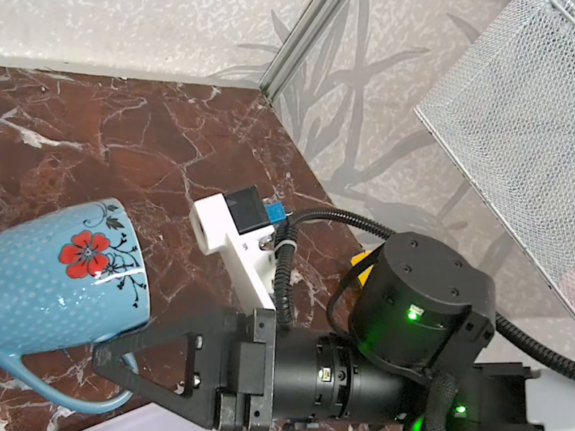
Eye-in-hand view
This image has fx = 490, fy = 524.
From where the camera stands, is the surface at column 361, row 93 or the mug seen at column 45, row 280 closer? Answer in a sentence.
When the surface at column 361, row 93 and the mug seen at column 45, row 280 are compared by distance to the camera, the closer is the mug seen at column 45, row 280.
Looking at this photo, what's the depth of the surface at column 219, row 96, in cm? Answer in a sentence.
Relative to the camera, the surface at column 219, row 96 sits at a depth of 77.3 centimeters.
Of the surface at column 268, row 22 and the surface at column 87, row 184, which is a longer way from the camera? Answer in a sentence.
From the camera's viewpoint, the farther of the surface at column 268, row 22 and the surface at column 87, row 184 is the surface at column 268, row 22.
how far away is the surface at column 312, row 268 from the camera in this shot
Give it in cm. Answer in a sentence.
The distance between the lens and the surface at column 312, row 268 is 66.4 centimeters.
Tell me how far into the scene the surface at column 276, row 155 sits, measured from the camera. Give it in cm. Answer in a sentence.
The estimated depth of the surface at column 276, row 155 from the camera is 77.1 centimeters.
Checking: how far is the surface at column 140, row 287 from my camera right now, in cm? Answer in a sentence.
In this image, the depth of the surface at column 140, row 287 is roughly 27.4 centimeters.
